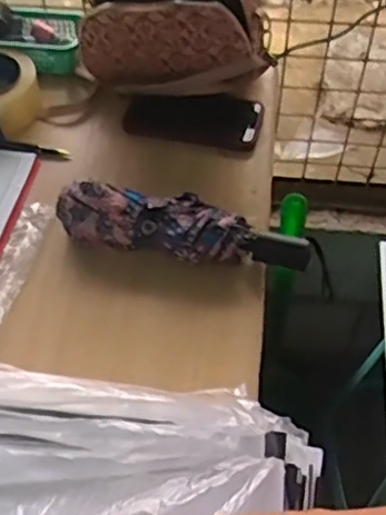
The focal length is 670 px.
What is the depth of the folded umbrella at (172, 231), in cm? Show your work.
Edges: (57, 205), (320, 250)
True size ≈ 27.6 cm
Size in the image = √((320 - 57)² + (250 - 205)²) = 267 px
Distance = focal length × true size / size in the image = 670 × 27.6 / 267 = 69.3 cm
